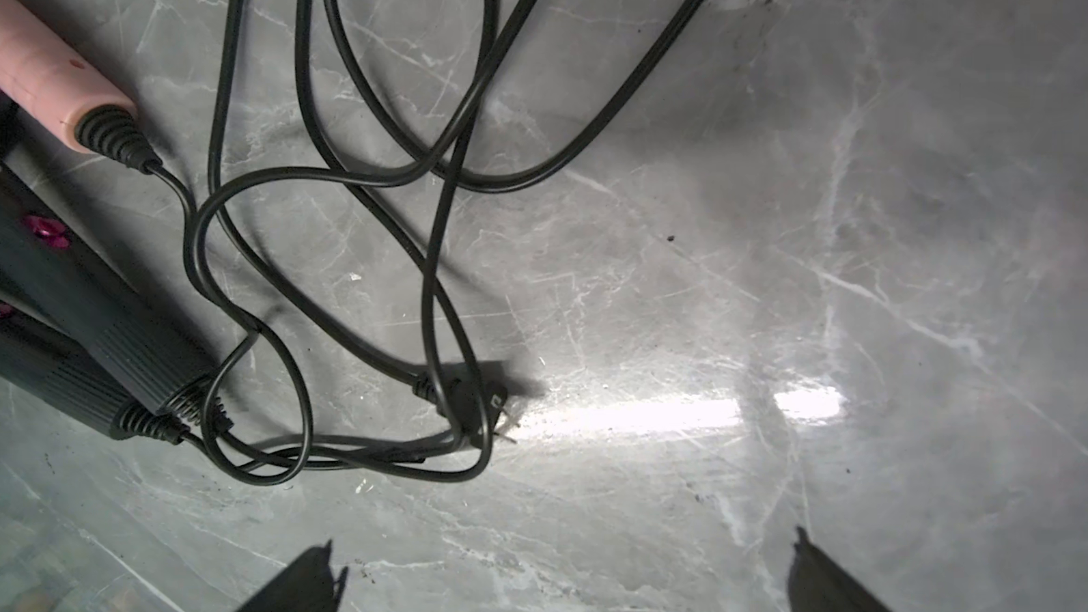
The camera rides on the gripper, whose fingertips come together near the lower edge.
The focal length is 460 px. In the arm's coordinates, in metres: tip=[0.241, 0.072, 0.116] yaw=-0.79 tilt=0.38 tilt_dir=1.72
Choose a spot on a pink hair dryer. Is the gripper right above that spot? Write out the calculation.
Pink hair dryer: at (19, 57)
Going straight down, the gripper lands at: (628, 375)
Error right in the picture: about -0.289 m
Error up in the picture: about 0.126 m
Picture right, in the arm's axes = (cos(yaw), sin(yaw)) = (cos(-0.79), sin(-0.79)) = (0.704, -0.710)
Picture up, in the arm's axes = (-sin(yaw), cos(yaw)) = (0.710, 0.704)
Move = error right * picture right + error up * picture up = -0.289 * (0.704, -0.710) + 0.126 * (0.710, 0.704) = (-0.114, 0.294) m
Target = tip + move = (0.241, 0.072) + (-0.114, 0.294) = (0.127, 0.366) m
Distance to move = sqrt((-0.114)^2 + 0.294^2) = 0.315 m
Lined up (within 0.02 m)? 0.315 >= 0.02, so no
